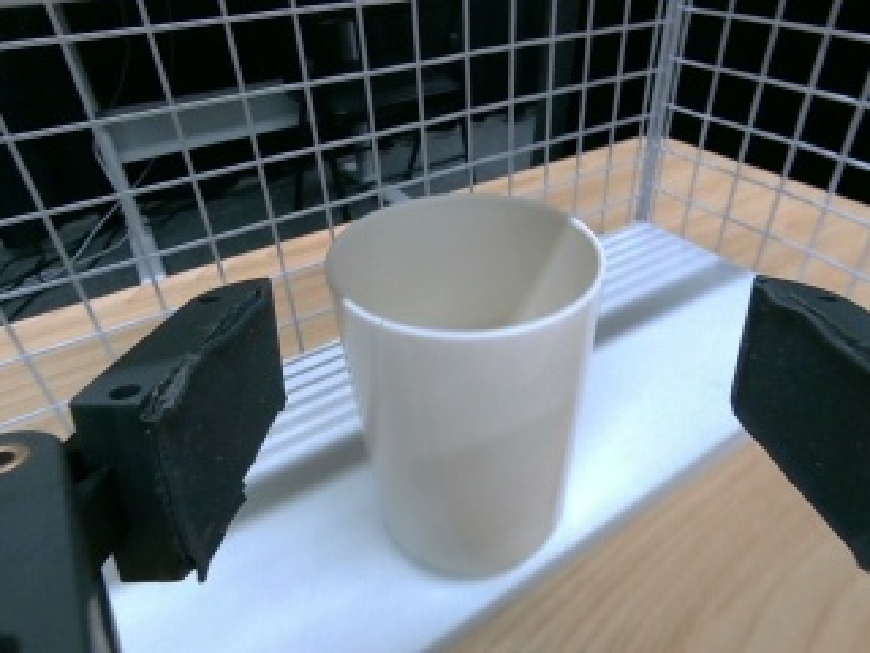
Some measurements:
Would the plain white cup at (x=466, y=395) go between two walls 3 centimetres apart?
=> No.
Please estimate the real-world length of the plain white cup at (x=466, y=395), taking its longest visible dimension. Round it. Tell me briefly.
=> The physical length of the plain white cup at (x=466, y=395) comes to roughly 11 centimetres.
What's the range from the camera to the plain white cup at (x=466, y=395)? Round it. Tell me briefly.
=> Measured from the camera, the plain white cup at (x=466, y=395) is 14 centimetres away.
